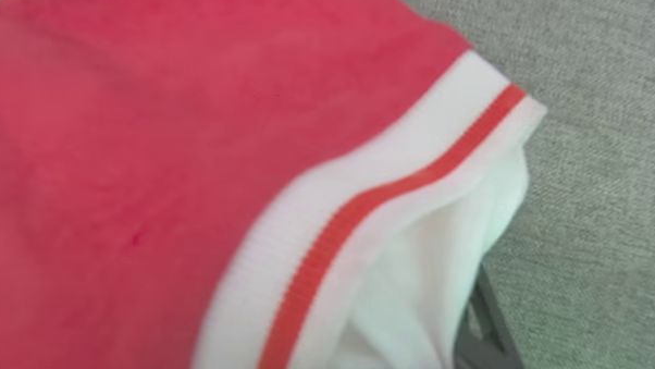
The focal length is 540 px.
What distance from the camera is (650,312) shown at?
0.130 metres

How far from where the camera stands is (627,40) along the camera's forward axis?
0.142 metres

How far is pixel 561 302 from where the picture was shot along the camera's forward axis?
0.437 feet

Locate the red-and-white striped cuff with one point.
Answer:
(373, 220)

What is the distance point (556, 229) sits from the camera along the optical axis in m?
0.136

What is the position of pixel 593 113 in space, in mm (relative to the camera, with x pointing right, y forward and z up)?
(74, 140, 20)

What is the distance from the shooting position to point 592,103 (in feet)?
0.460

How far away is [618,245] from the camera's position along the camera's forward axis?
13.3cm

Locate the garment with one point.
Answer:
[2,167]

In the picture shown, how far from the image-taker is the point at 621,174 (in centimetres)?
13.6

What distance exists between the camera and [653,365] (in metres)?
0.128
